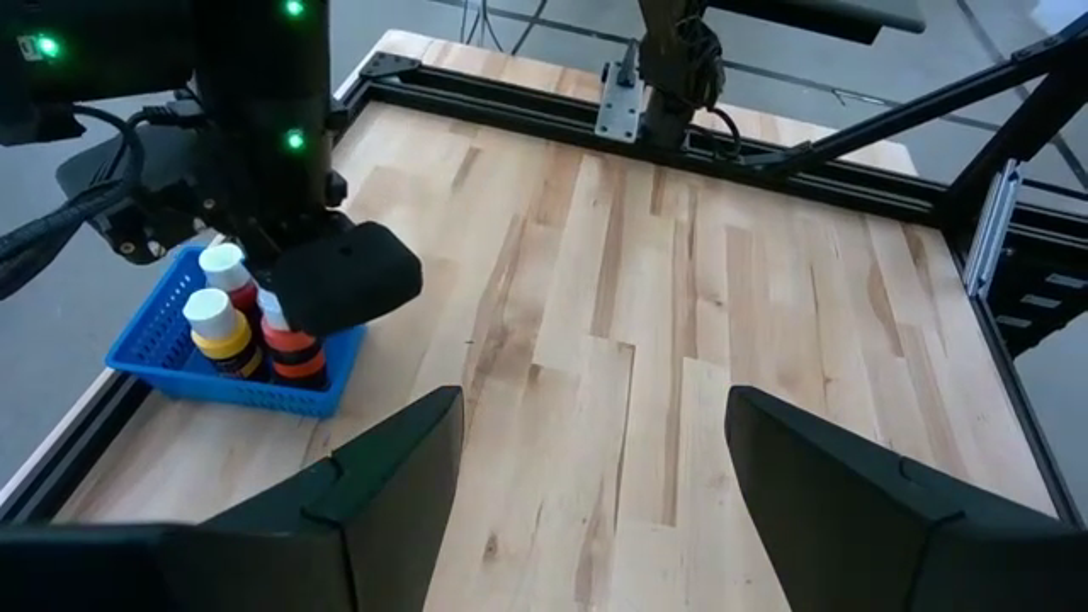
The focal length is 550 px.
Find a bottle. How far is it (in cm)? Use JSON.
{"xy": [225, 340], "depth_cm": 35.8}
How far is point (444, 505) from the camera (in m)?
0.093
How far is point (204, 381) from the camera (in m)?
0.361
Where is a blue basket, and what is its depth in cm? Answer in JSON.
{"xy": [153, 351], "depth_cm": 39.7}
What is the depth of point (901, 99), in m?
2.625
